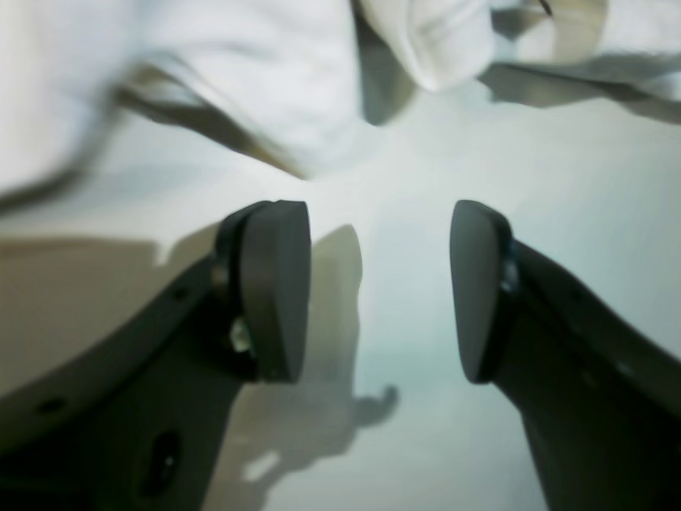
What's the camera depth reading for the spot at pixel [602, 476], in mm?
56 millimetres
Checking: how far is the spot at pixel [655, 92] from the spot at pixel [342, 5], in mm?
147 millimetres
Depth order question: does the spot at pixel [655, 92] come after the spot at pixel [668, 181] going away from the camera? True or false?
false
